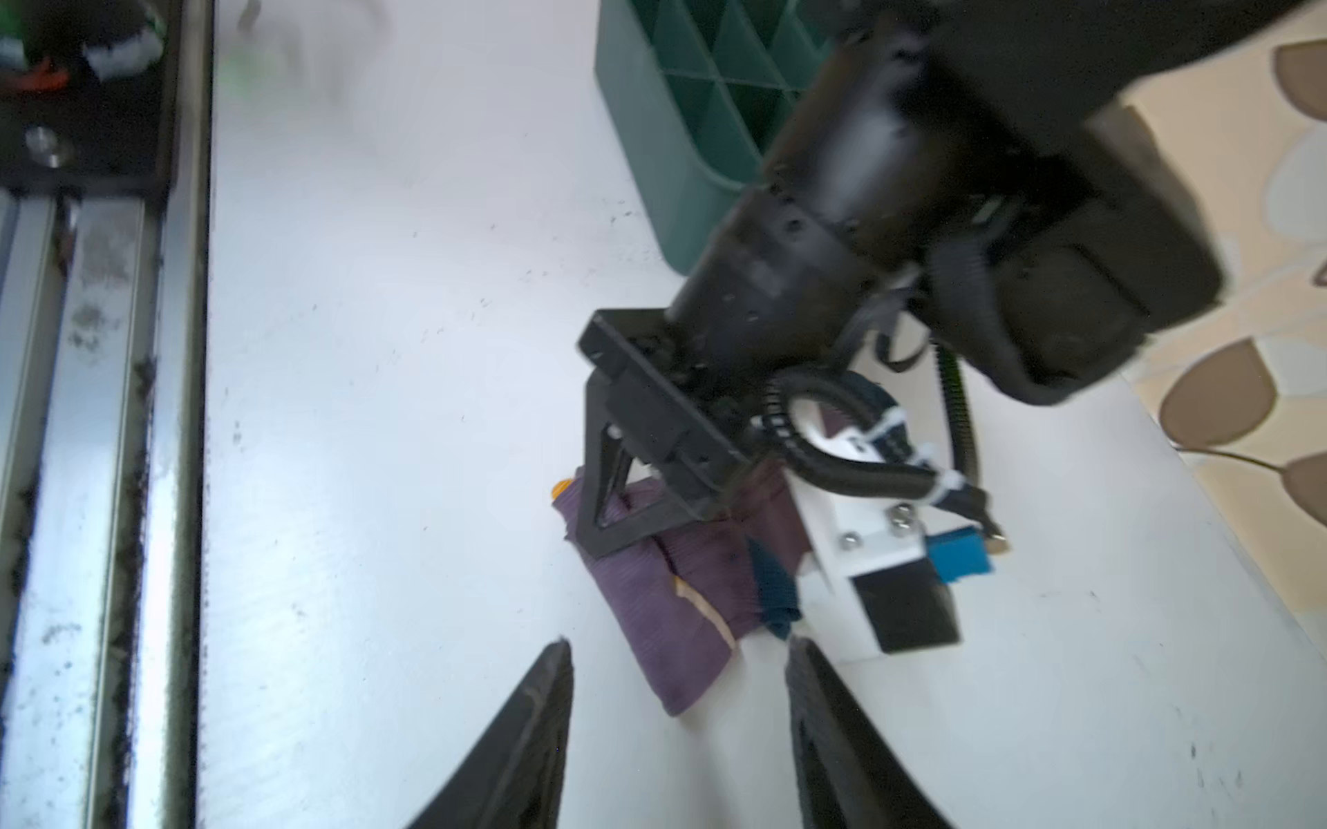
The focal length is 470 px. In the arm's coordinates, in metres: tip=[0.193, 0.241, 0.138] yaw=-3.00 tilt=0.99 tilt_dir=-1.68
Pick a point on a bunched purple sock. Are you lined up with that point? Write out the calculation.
Bunched purple sock: pixel (667, 610)
Where the gripper would land if it went straight down: (561, 665)
Gap right in the picture ≈ 0.042 m
Gap up in the picture ≈ 0.020 m
Picture right, in the arm's axes = (cos(yaw), sin(yaw)) = (cos(-3.00), sin(-3.00)) = (-0.990, -0.141)
Picture up, in the arm's axes = (-sin(yaw), cos(yaw)) = (0.141, -0.990)
Move = gap right × picture right + gap up × picture up = 0.042 × (-0.990, -0.141) + 0.020 × (0.141, -0.990) = (-0.039, -0.026) m
Goal = tip + move = (0.193, 0.241) + (-0.039, -0.026) = (0.154, 0.215) m
Length of the move = √((-0.039)² + (-0.026)²) = 0.047 m
Lined up (within 0.02 m)? 0.047 ≥ 0.02, so no
